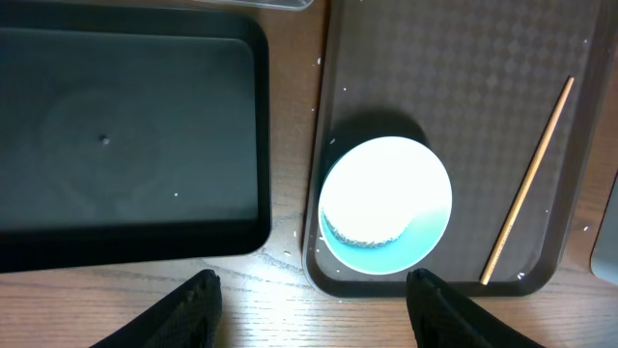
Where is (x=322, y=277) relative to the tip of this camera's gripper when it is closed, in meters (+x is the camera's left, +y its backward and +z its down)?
(-0.012, -0.221, 0.070)

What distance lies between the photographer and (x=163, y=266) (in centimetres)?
28.8

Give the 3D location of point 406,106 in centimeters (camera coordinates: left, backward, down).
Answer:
(-9.1, -30.1, -6.5)

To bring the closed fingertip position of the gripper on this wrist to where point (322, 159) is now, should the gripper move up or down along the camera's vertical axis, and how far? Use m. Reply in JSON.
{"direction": "up", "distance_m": 0.048}

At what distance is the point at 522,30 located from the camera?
309 mm

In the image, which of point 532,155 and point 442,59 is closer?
point 442,59

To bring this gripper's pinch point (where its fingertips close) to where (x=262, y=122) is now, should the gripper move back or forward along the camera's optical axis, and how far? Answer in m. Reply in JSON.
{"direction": "forward", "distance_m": 0.178}

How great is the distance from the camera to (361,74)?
28.7 cm

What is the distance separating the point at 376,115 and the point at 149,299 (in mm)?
274

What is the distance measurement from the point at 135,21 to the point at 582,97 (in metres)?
0.438

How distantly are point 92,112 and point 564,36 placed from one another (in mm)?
451

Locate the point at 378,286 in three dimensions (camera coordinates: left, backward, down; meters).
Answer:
(-0.070, -0.330, 0.118)

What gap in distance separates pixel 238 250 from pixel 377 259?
0.125m

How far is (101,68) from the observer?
0.247 metres

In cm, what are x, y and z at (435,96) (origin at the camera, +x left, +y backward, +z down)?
(-12.1, -30.4, -7.6)

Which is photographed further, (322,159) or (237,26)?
(322,159)

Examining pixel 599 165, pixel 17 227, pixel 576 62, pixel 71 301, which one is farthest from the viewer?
pixel 599 165

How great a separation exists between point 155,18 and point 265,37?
86 millimetres

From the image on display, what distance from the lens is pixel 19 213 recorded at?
25.5 centimetres

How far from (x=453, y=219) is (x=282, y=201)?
0.184 m

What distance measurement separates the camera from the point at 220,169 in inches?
10.99

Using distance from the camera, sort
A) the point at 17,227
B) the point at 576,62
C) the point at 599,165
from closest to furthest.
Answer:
the point at 17,227, the point at 576,62, the point at 599,165

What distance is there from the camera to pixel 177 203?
0.277m

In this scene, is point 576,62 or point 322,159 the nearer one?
point 322,159

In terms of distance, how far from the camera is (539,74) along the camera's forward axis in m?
0.321

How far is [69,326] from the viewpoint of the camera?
0.282 metres

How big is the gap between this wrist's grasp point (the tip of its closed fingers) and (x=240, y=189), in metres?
0.202
